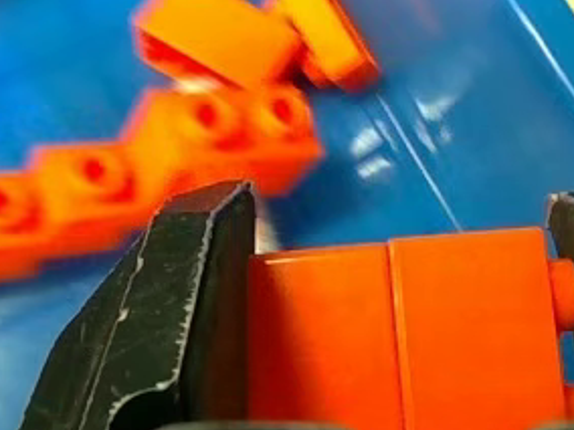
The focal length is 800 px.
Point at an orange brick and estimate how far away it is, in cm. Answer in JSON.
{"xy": [199, 29], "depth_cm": 16.8}
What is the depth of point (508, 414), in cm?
9.2
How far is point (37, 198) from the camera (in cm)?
14.6
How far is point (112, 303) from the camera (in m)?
0.07
